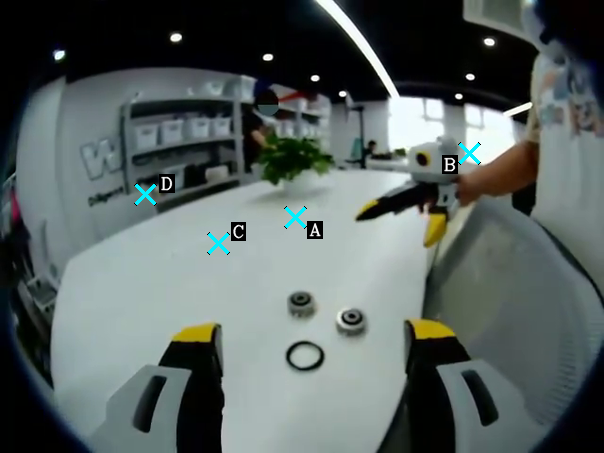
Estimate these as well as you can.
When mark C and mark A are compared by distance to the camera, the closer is mark C.
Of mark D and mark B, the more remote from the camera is mark B.
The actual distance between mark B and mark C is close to 532.1 centimeters.
